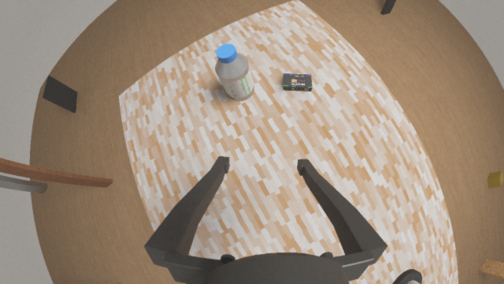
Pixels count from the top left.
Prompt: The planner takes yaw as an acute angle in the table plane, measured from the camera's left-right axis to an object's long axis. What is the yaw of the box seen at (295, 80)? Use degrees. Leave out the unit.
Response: 4

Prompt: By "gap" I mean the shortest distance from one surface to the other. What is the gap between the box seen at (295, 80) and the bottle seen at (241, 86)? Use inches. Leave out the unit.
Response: 2

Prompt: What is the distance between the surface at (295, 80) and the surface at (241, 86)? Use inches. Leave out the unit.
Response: 4

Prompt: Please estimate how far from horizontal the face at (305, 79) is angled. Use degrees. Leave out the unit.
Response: 0

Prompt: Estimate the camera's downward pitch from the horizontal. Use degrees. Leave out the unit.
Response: 74

